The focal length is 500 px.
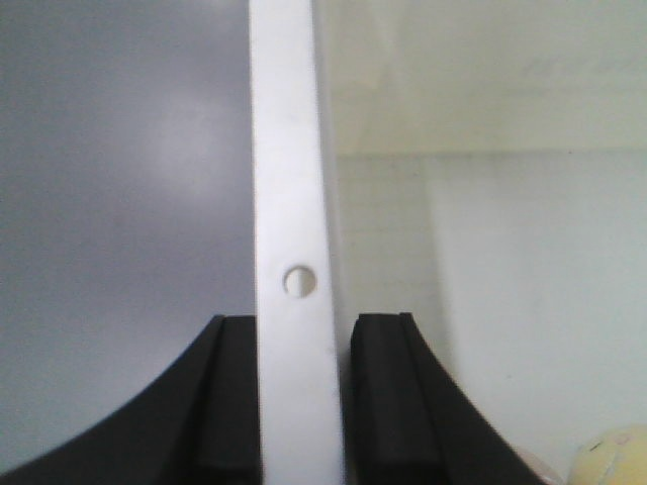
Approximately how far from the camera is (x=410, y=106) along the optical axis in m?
0.29

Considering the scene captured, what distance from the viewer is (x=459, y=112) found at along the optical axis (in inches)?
11.98

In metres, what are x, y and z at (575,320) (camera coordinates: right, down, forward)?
(0.167, 0.063, 0.321)

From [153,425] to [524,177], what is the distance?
1.092 feet

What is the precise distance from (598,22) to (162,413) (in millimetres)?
249

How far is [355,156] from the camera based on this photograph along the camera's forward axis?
354mm

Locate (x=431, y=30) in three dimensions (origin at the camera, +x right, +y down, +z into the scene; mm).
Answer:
(54, -88, 230)

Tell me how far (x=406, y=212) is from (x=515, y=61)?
0.392 feet

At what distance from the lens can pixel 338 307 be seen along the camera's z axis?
94 mm

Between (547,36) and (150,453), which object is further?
(547,36)

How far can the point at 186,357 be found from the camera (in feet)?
0.31

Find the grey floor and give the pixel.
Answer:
[122,182]

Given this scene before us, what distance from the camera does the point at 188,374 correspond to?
8.8 cm

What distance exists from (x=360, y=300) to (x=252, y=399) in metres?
0.25

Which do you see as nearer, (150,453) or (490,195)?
(150,453)

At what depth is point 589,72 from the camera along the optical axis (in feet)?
0.89

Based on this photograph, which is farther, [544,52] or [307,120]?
[544,52]

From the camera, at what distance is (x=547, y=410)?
0.996 feet
